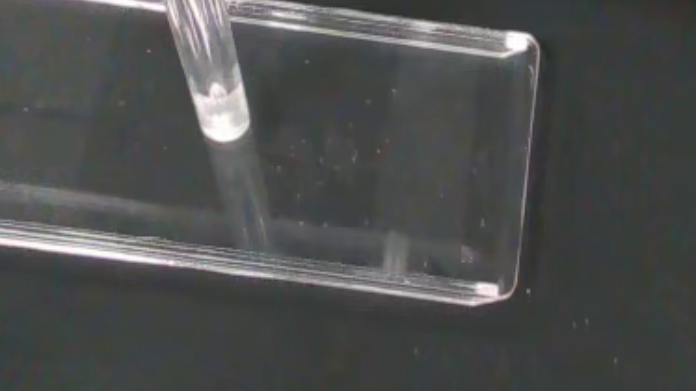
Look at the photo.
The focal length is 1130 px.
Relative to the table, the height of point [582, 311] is 0.000m.
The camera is 0.333m above the table.
